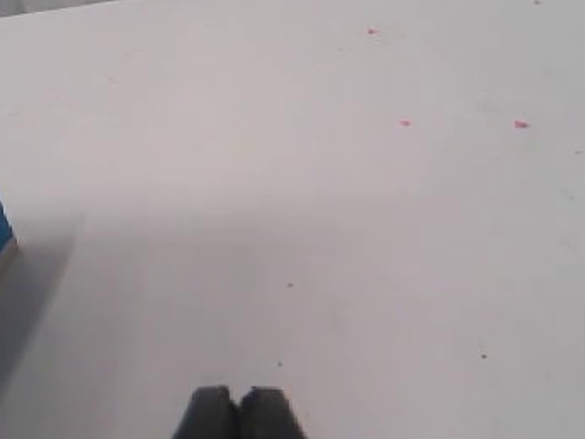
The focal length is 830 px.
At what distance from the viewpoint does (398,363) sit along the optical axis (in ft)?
0.979

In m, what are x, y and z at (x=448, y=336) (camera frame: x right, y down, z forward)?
(0.056, 0.042, 0.307)

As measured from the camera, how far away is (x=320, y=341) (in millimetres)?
312

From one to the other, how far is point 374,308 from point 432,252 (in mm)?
42

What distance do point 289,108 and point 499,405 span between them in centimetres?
24.4

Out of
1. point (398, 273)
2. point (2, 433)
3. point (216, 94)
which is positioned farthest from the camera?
point (216, 94)

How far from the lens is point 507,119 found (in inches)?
17.14

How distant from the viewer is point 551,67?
0.479m

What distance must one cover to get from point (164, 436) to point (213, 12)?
417 mm

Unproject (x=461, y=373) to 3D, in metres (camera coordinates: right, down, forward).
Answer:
(0.057, 0.052, 0.291)

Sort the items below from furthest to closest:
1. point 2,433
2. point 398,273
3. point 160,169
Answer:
1. point 160,169
2. point 398,273
3. point 2,433

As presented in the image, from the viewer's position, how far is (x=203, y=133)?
1.520 feet

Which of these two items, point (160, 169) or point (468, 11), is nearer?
point (160, 169)

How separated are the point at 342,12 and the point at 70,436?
0.395 meters

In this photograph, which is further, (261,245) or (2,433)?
(261,245)

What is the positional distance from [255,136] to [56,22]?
0.286 metres

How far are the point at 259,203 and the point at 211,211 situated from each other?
0.075ft

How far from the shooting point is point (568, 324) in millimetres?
307

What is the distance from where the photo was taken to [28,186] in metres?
0.437

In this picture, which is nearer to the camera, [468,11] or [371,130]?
[371,130]

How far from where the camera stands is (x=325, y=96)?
19.05 inches

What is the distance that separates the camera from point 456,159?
41.0 centimetres

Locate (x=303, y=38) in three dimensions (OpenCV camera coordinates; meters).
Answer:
(0.007, -0.121, 0.563)
